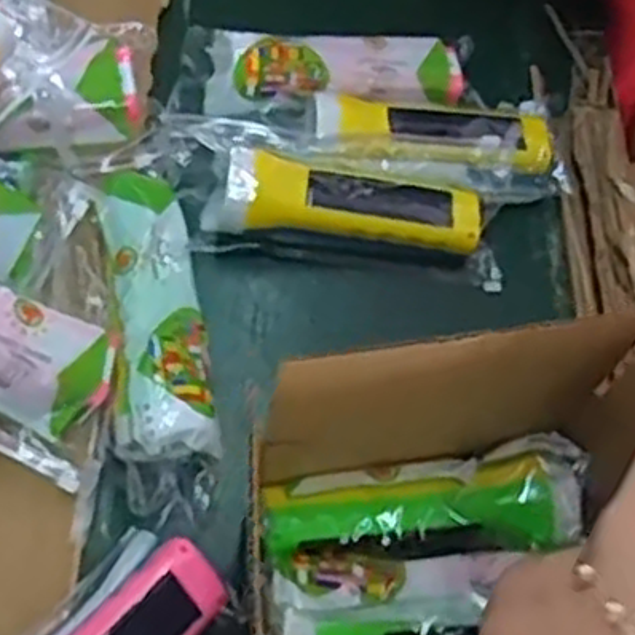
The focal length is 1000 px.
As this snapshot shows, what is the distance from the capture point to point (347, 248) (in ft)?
2.053

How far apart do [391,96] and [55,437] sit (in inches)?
12.00

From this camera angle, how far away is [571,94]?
28.19 inches

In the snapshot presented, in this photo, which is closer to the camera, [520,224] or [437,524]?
[437,524]

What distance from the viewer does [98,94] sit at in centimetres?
53.7

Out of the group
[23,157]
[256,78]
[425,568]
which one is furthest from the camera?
[256,78]

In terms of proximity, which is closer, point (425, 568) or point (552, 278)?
point (425, 568)

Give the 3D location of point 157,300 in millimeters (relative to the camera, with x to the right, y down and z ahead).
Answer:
(-89, -10, 552)

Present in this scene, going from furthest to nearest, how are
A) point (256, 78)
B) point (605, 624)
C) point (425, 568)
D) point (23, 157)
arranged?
point (256, 78), point (23, 157), point (425, 568), point (605, 624)

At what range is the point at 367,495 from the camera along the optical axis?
51.0 centimetres

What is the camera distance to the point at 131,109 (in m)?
0.552

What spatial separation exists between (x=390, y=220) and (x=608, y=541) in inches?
11.08

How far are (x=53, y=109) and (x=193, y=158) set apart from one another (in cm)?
11.8

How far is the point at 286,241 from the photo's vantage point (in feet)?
2.033

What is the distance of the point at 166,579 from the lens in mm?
495

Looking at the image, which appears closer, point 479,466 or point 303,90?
point 479,466

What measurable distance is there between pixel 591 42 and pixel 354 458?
39.9cm

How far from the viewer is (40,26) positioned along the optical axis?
0.547 meters

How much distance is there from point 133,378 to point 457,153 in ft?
0.830

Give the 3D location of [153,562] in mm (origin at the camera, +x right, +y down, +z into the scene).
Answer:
(-80, 118, 497)

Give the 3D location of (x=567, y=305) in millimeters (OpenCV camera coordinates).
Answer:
(159, -8, 644)

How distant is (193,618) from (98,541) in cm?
7.0

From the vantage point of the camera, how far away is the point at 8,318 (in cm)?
49.0
